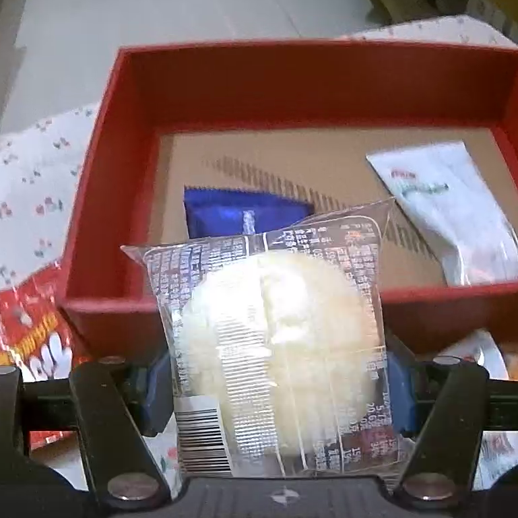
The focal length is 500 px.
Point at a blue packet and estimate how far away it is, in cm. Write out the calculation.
Pixel: (212, 210)
Edge pixels: (185, 213), (312, 213)
Size in the image = 312 - 185 = 127 px
Actual size ~ 7.4 cm
Depth = focal length * actual size / size in the image = 500 * 7.4 / 127 = 29.1 cm
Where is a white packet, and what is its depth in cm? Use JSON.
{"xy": [437, 186], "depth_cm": 30.5}
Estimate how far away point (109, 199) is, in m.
0.256
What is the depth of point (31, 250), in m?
0.288
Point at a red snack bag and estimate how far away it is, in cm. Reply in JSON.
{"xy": [21, 326], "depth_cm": 23.6}
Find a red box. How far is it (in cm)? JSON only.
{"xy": [238, 85], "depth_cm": 33.2}
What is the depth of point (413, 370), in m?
0.111
